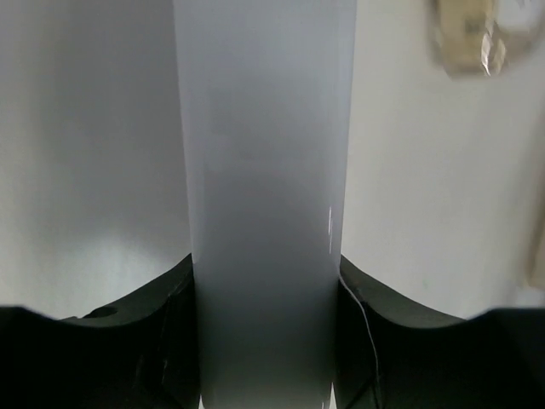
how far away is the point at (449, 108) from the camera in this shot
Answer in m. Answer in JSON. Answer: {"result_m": 0.269}
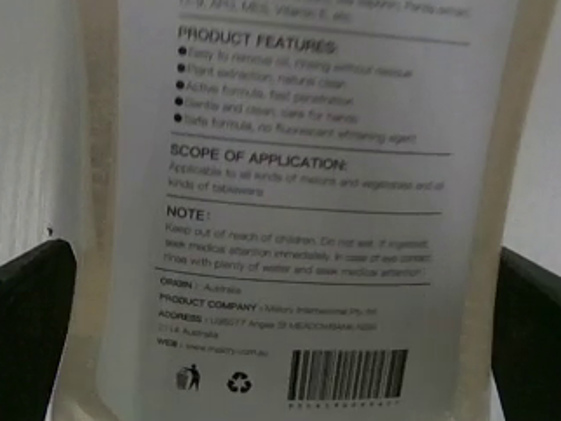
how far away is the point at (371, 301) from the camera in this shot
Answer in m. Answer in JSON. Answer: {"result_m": 0.118}
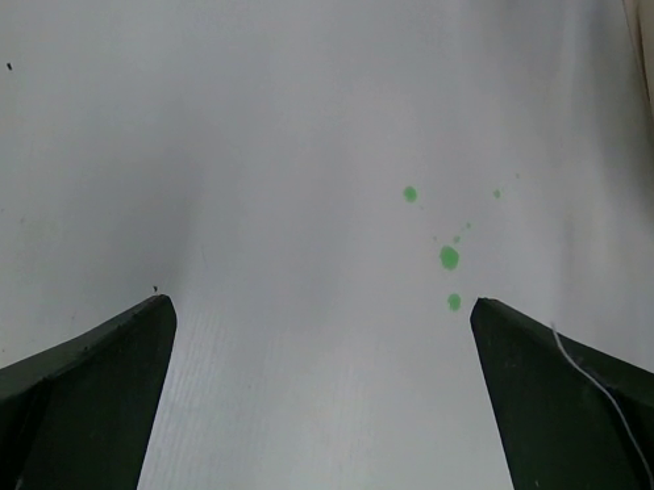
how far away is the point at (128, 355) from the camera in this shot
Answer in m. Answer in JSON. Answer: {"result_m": 0.116}
